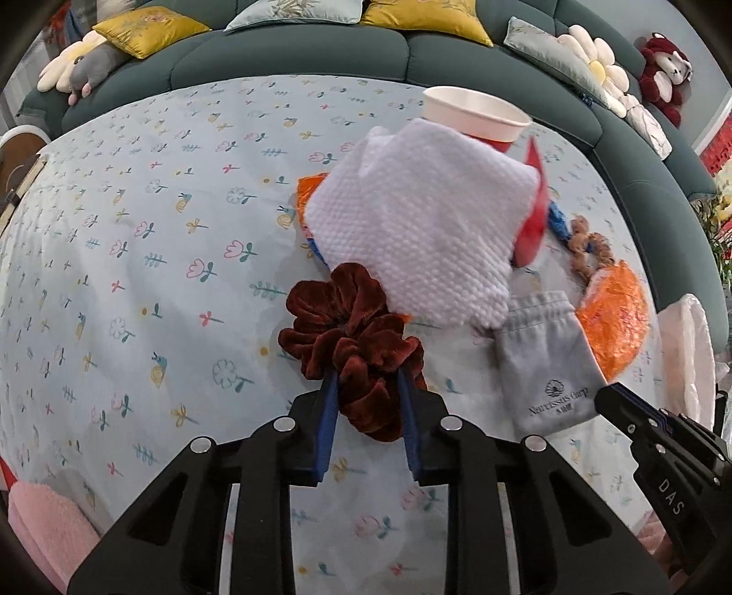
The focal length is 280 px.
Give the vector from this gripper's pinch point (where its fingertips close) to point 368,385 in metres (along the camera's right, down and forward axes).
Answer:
(0.001, 0.002, -0.016)

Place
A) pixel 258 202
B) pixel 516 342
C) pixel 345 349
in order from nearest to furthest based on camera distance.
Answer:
1. pixel 345 349
2. pixel 516 342
3. pixel 258 202

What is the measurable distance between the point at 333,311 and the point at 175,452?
5.06 inches

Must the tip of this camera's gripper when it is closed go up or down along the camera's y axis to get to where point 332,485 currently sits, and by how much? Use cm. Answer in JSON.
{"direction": "down", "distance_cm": 6.5}

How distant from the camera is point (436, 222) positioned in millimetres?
114

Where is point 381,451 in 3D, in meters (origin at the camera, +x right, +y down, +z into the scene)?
(0.008, 0.083, 0.136)

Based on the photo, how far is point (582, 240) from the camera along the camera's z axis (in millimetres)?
194

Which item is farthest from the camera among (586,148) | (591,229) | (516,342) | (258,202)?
(586,148)

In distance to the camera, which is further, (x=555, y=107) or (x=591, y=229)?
(x=555, y=107)

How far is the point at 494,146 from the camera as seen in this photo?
0.162 m

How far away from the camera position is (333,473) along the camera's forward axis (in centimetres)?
12.8

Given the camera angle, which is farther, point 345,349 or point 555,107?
point 555,107

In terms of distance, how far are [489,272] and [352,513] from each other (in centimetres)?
14.3

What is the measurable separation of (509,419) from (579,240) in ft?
0.543

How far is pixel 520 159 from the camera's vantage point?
261 mm

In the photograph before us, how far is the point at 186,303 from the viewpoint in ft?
0.511

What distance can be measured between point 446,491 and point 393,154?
176mm

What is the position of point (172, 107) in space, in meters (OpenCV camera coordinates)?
(-0.268, -0.263, 0.251)

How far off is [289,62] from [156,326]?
0.736m

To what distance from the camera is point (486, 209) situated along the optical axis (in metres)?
0.106

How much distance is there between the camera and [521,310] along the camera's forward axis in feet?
0.554

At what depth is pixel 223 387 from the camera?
5.49 inches

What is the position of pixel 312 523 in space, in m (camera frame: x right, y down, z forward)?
(-0.029, 0.122, 0.115)

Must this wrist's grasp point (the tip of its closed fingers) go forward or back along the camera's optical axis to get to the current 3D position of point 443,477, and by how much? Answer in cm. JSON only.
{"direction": "back", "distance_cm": 6.7}

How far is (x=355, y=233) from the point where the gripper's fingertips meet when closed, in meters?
0.066

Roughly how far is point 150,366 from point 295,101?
302 mm

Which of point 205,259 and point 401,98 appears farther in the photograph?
point 401,98
